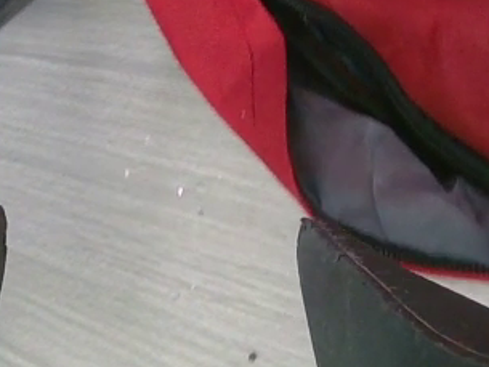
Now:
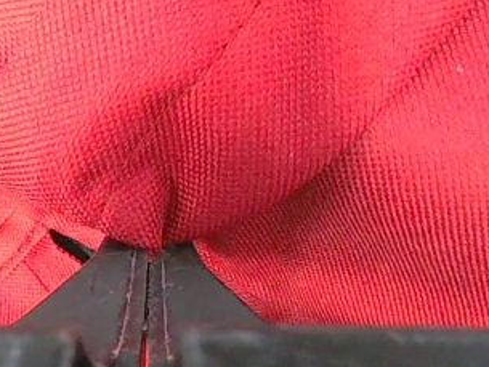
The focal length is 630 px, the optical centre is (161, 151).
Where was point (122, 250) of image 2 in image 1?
on the gripper
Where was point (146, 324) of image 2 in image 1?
on the gripper
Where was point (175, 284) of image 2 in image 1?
on the gripper
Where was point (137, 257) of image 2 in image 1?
on the gripper
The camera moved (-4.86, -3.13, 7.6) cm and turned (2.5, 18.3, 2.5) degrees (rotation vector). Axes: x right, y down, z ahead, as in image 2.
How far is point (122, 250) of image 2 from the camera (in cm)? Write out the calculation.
In image 1: it moves with the camera, so can't triangulate
Depth by eye ≈ 11.6 cm
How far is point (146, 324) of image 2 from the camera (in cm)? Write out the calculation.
In image 1: it moves with the camera, so can't triangulate
Depth by eye ≈ 8.7 cm
